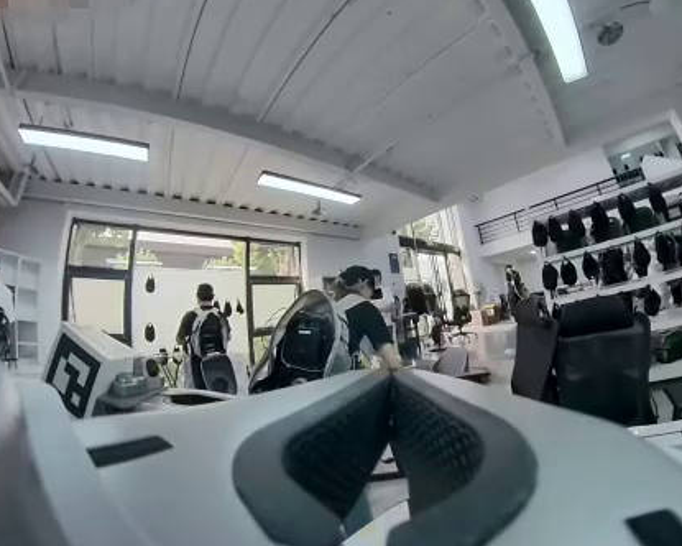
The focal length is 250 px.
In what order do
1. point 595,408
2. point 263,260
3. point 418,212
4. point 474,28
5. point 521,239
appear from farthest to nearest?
point 521,239 > point 263,260 > point 418,212 > point 474,28 > point 595,408

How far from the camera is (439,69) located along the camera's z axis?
145.5 cm

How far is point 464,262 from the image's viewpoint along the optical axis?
540.4 cm

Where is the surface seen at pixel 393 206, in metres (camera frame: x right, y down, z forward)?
(0.874, -1.138, 4.059)

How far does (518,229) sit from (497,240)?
692 millimetres

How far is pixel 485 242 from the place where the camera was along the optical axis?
227.99 inches

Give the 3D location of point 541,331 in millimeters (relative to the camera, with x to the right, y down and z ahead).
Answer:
(1051, 343, 1049)

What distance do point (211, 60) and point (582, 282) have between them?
3.622 meters

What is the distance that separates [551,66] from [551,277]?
1929 mm

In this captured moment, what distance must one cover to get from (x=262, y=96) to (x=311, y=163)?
83.9 centimetres

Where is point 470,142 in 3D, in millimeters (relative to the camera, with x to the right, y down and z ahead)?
(1428, -1493, 2321)

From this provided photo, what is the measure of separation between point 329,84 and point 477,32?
1176 millimetres

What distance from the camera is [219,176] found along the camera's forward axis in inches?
113.75

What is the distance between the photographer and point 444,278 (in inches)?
205.84

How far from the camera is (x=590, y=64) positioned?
0.998 m

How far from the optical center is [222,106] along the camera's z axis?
1.815 meters

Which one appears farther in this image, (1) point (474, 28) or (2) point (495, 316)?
(2) point (495, 316)

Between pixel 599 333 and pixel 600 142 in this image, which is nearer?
pixel 599 333

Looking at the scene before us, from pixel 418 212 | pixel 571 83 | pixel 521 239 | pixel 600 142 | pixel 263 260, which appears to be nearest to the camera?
pixel 571 83

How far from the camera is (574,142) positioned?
186.0 centimetres

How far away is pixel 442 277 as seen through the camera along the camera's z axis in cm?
521.2

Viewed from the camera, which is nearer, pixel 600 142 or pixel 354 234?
pixel 600 142

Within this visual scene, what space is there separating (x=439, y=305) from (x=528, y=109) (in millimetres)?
4171
